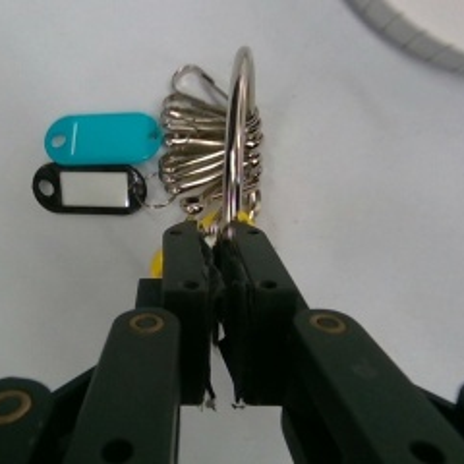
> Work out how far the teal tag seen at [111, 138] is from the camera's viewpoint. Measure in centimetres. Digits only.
17
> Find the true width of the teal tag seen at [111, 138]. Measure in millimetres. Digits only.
19
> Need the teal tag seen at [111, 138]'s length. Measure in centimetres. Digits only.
5
